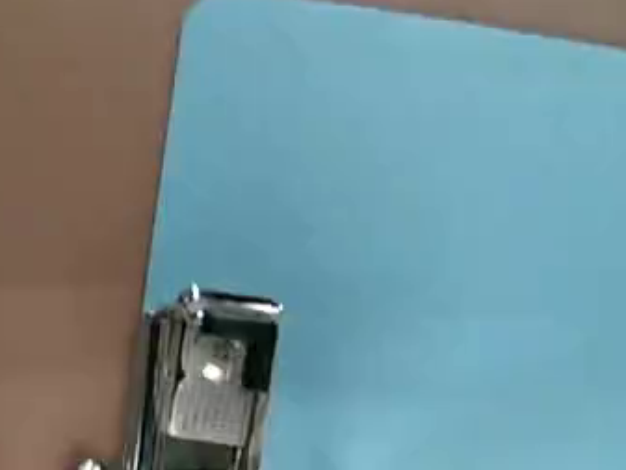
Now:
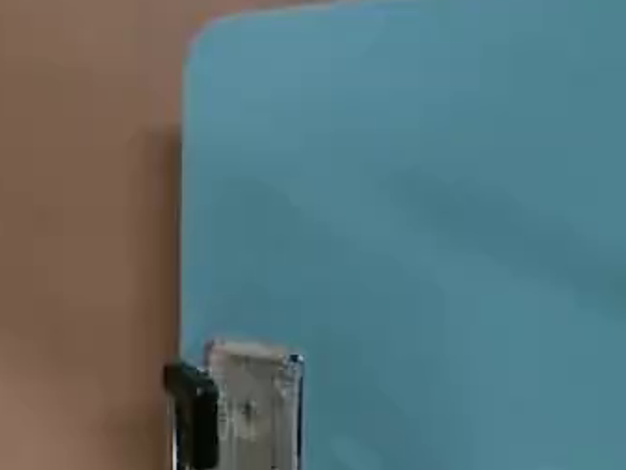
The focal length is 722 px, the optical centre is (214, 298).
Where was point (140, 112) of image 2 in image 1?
[114, 273]
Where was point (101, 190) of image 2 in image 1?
[62, 353]
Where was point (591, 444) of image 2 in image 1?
out of view
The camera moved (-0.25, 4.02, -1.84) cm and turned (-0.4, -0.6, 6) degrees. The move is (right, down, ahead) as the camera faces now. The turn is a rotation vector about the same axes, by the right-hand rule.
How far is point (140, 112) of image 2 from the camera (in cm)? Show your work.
Match in image 1: (114, 273)
Lens distortion: small
Without the rotation = (114, 273) rotated by (0.4, 0.6, -6) degrees = (119, 278)
Parallax in y = 278 - 112 = 166 px
Pixels from centre = 278 - 298 = -20 px
Depth = (focal length * move down - pixels from centre * move ahead) / parallax = (722 * 4.02 - (-20) * (-1.84)) / 166 = (2902.44 - 36.8) / 166 = 2865.64 / 166 = 17.3 cm
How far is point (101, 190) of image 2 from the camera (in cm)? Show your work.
Match in image 1: (62, 353)
Lens distortion: small
Without the rotation = (62, 353) rotated by (0.4, 0.6, -6) degrees = (76, 363)
Parallax in y = 363 - 190 = 173 px
Pixels from centre = 363 - 298 = 65 px
Depth = (focal length * move down - pixels from centre * move ahead) / parallax = (722 * 4.02 - 65 * (-1.84)) / 173 = (2902.44 - (-119.6)) / 173 = 3022.04 / 173 = 17.5 cm
